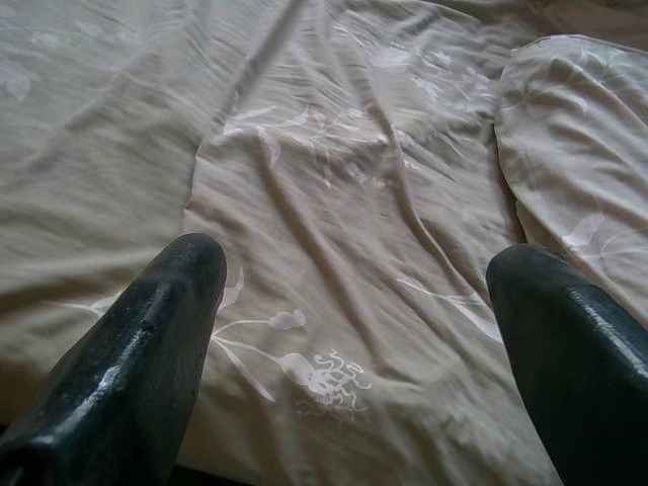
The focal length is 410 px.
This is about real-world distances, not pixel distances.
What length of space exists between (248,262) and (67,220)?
0.15 m

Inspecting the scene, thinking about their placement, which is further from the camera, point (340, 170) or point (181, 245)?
point (340, 170)

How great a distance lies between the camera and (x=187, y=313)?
0.251ft

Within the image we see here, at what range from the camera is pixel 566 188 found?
0.40 metres

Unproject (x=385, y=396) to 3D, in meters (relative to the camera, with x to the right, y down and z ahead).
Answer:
(0.048, 0.125, 0.330)

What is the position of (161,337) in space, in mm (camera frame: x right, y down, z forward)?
(-26, 15, 64)

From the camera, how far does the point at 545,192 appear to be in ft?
1.37

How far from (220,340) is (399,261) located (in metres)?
0.18

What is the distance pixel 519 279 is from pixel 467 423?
30.4 centimetres

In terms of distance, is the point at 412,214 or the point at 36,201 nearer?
the point at 36,201

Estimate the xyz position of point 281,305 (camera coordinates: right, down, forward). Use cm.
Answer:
(-3.8, 5.3, 34.2)

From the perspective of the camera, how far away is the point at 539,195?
1.392 ft

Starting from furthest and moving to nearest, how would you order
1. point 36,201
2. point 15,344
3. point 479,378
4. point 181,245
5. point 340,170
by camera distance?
point 340,170, point 479,378, point 36,201, point 15,344, point 181,245

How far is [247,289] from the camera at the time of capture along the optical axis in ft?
1.11

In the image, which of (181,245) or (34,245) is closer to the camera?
(181,245)

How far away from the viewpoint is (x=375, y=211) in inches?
16.25

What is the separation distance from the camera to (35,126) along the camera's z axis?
350 millimetres

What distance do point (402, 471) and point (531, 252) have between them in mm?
301

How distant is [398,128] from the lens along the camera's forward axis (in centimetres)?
46.5

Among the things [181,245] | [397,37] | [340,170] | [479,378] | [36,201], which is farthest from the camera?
[397,37]

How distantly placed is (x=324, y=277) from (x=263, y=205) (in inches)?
3.46

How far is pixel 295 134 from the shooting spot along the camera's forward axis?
41.5 centimetres

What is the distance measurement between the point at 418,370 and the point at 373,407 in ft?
0.18
